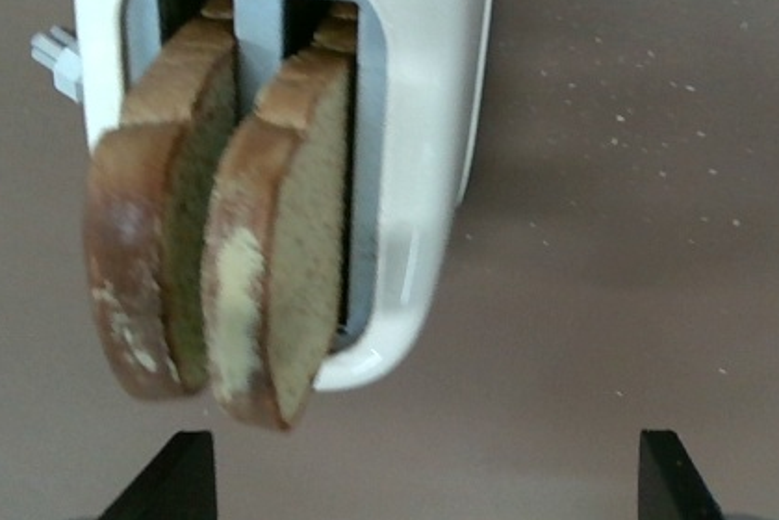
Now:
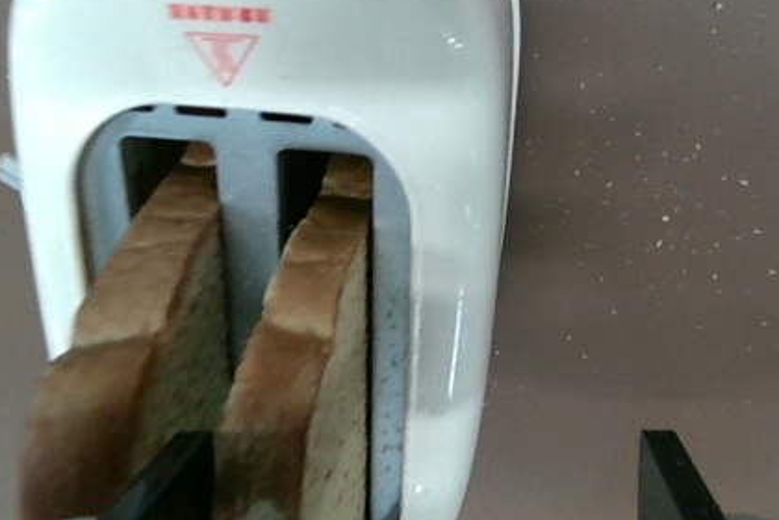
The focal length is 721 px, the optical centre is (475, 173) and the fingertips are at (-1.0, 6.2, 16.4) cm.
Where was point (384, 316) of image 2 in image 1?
[362, 141]
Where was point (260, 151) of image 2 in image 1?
out of view
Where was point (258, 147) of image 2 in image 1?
out of view
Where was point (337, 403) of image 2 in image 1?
[309, 188]
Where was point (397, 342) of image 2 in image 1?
[372, 163]
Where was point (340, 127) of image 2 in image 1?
out of view
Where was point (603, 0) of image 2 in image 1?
out of view
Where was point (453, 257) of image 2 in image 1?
[422, 91]
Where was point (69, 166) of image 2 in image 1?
[116, 0]
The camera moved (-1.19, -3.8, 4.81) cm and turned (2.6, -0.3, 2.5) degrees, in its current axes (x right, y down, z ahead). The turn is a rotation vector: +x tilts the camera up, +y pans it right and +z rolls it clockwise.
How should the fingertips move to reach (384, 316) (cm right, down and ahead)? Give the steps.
Same point in image 1: (362, 141)
Lens distortion: small
Corrected for the turn = (362, 141) rotated by (-2.6, 0.3, -2.5) degrees = (365, 179)
Shift in y = 179 - 316 = -137 px
Pixels from centre = 179 - 173 = 6 px
Depth = (focal length * move down - pixels from centre * move ahead) / shift = (721 * (-3.8) - 6 * 4.81) / (-137) = (-2739.8 - 28.86) / (-137) = -2768.66 / (-137) = 20.2 cm
Right of the camera = (x - centre x) * depth / focal length = (384 - 475) * 20.2 / 721 = -2.5 cm
Down from the camera = (y - centre y) * depth / focal length = (316 - 173) * 20.2 / 721 = 4.0 cm
From the fingertips = (right, down, depth) - fingertips = (-2.5, 4.0, 20.2) - (-1.0, 6.2, 16.4) = (-1.5, -2.2, 3.8) cm
If I closed now, would that point be between the fingertips? no
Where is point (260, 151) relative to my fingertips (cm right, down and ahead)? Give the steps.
Same point in image 1: out of view, so can't triangulate
Depth ~ 18.6 cm
Right of the camera = (x - centre x) * depth / focal length = (260 - 475) * 18.6 / 721 = -5.5 cm
Down from the camera = (y - centre y) * depth / focal length = (151 - 173) * 18.6 / 721 = -0.6 cm
From the fingertips = (right, down, depth) - fingertips = (-5.5, -0.6, 18.6) - (-1.0, 6.2, 16.4) = (-4.5, -6.8, 2.2) cm
If I closed now, would that point be between the fingertips? no
